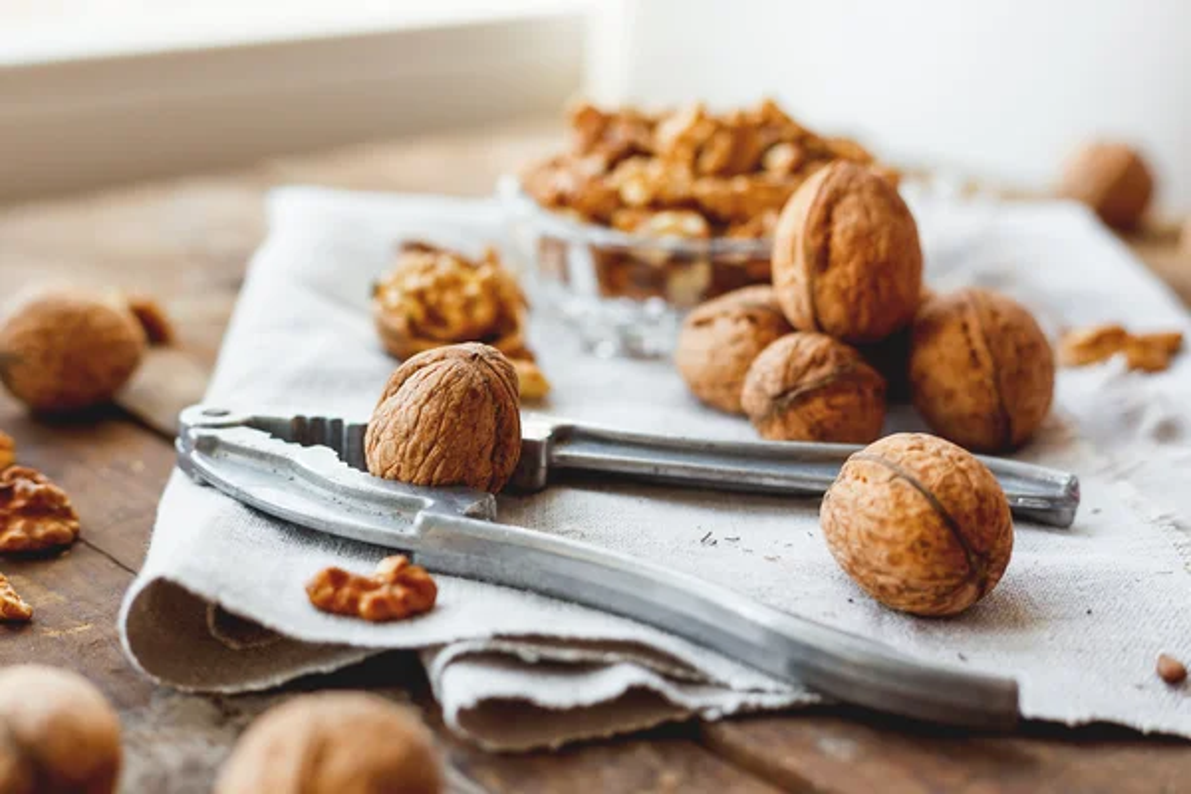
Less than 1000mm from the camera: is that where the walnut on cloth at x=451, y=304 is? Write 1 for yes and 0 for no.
1

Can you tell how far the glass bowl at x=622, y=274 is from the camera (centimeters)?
~56.2cm

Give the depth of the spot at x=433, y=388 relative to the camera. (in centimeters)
~44.5cm

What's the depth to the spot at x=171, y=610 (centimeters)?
~41.8cm

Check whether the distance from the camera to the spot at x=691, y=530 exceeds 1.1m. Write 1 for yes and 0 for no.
0

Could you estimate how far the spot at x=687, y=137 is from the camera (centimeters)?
~57.5cm

